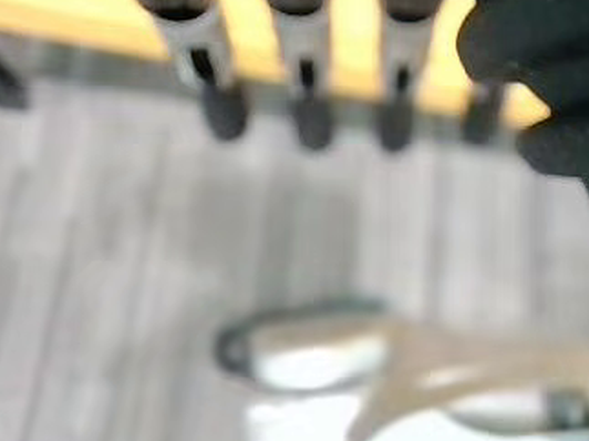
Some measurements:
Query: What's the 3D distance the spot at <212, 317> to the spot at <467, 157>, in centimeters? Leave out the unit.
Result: 34.5
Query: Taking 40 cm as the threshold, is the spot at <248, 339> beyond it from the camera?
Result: yes
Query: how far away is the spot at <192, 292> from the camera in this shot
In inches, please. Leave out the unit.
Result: 22.6
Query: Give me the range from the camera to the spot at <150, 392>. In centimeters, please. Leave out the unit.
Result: 54.5
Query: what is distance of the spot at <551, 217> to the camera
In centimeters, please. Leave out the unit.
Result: 63.2
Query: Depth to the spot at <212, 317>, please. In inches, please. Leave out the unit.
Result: 22.4
